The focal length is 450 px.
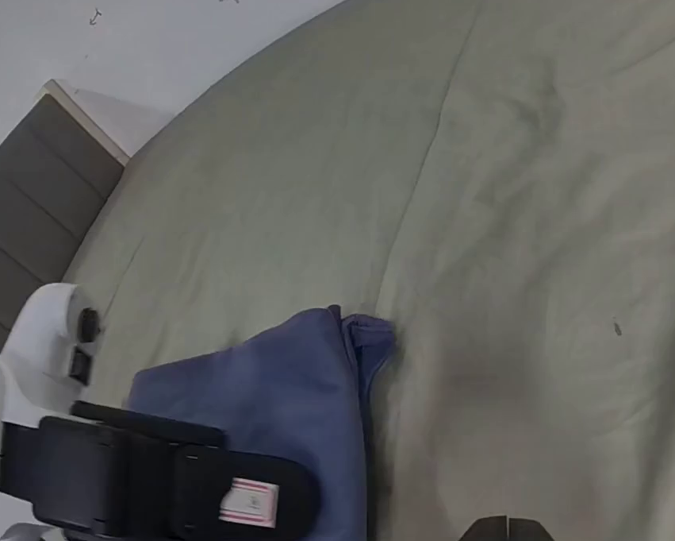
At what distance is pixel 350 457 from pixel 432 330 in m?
0.078

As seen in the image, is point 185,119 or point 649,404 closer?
point 649,404

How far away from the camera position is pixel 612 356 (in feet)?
0.531

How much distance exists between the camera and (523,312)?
202 mm

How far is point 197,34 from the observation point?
1.082 m

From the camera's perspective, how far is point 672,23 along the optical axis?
0.273 m

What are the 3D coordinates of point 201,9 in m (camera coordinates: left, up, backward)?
(0.388, 0.643, -1.032)

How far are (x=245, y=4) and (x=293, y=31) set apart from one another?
15.4 cm

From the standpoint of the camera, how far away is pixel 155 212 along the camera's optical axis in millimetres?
689

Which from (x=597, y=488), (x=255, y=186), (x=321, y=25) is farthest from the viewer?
(x=321, y=25)

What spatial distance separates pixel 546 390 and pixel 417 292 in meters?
0.098

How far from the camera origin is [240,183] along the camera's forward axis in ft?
1.698

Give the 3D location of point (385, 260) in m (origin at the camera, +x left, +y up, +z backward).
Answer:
(-0.030, 0.006, -0.283)

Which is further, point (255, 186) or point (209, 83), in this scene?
point (209, 83)

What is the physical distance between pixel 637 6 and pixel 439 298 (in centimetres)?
34.9

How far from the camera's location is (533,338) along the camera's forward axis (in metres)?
0.191

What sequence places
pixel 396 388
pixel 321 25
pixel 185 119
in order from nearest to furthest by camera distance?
pixel 396 388 → pixel 321 25 → pixel 185 119

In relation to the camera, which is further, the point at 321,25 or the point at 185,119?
the point at 185,119

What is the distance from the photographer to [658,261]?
171 mm

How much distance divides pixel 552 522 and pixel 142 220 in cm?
73.0

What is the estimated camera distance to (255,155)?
1.803ft

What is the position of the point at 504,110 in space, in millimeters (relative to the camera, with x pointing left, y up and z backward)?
(-116, 122, -310)

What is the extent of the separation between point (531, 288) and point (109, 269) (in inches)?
26.78
